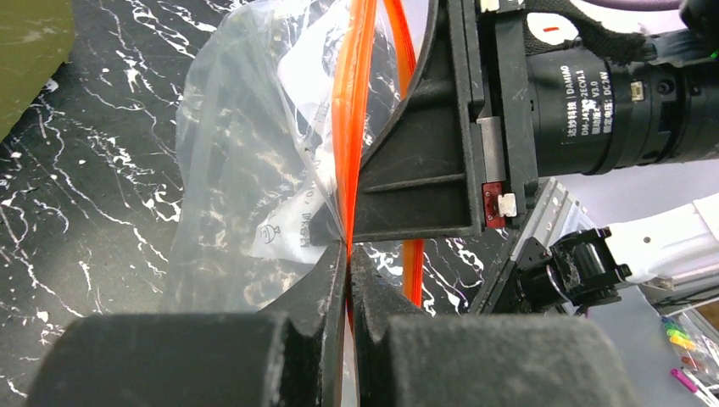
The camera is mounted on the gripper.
distance camera the surface at (81, 199)
Tell me briefly. -> I'd say 33.5cm.
What's the length of the vector from the surface at (162, 241) to the surface at (429, 284)? Tell me briefly. -> My estimate is 31.0cm.
Depth reading at the surface at (187, 345)? Tell me briefly. -> About 3.2cm.
Which of the surface at (429, 284) and the surface at (70, 127) is at the greater distance from the camera? Tell me briefly. -> The surface at (429, 284) is further.
